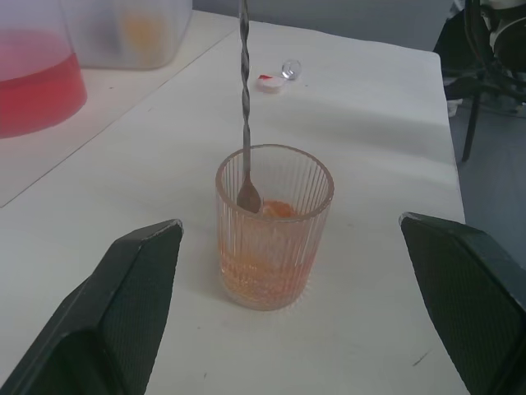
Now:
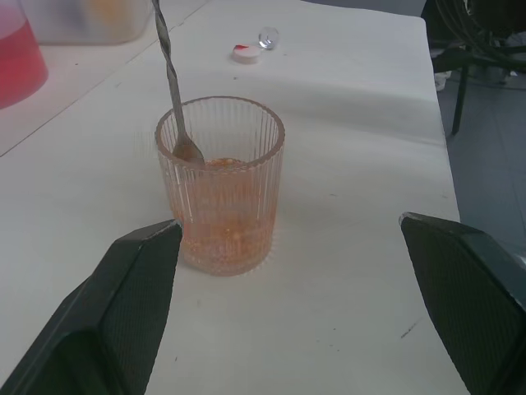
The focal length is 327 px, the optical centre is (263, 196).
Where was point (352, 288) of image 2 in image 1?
[371, 318]
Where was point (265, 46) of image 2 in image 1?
[288, 76]
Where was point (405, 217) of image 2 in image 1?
on the gripper
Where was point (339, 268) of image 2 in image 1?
[358, 298]
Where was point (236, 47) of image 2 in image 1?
[260, 77]
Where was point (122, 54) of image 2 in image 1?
[153, 79]
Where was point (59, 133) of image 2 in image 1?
[95, 154]
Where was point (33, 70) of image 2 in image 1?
[74, 94]
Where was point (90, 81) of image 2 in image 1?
[124, 105]
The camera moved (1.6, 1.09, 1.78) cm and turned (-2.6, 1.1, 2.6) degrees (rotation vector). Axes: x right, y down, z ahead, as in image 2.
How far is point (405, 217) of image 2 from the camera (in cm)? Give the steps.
Same point in image 1: it moves with the camera, so can't triangulate
Estimated depth: about 9.8 cm
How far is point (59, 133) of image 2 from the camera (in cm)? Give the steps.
Same point in image 1: (95, 154)
Lens distortion: small
With the camera's turn undone = (95, 154) rotated by (2.6, -1.1, -2.6) degrees = (84, 146)
Disparity in x = 84 - 59 = 25 px
Pixels from centre = 84 - 263 = -179 px
Depth = (focal length * move right - pixels from centre * move ahead) / disparity = (327 * 1.6 - (-179) * 1.78) / 25 = (523.2 - (-318.62)) / 25 = 841.82 / 25 = 33.7 cm
